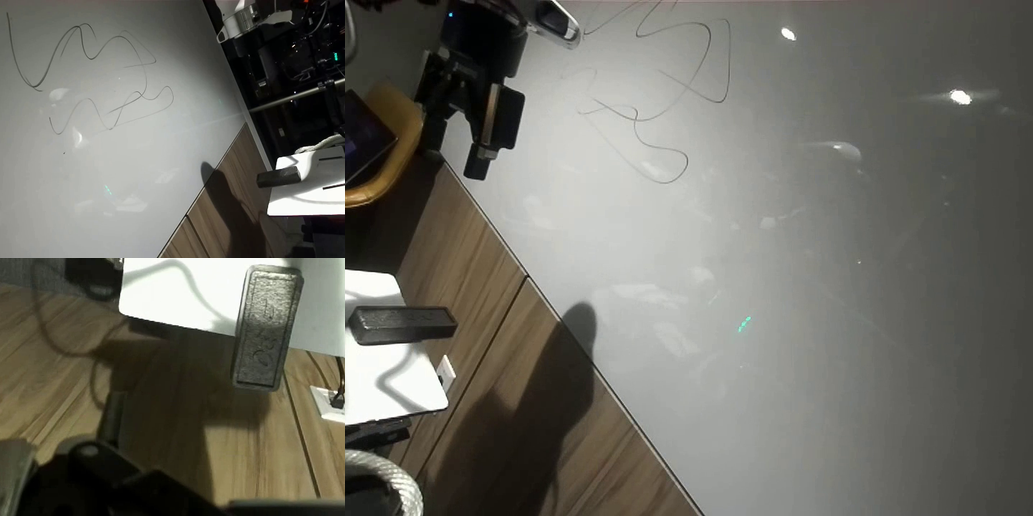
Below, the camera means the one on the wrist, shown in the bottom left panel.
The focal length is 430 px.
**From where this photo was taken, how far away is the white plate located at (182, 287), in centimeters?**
I'd estimate 44.2 cm.

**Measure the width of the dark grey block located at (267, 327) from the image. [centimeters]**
5.3 cm, roughly.

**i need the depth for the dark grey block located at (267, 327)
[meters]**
0.416 m or so.

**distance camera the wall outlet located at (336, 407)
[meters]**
Roughly 0.933 m.

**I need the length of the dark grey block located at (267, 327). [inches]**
About 5.0 in, I think.

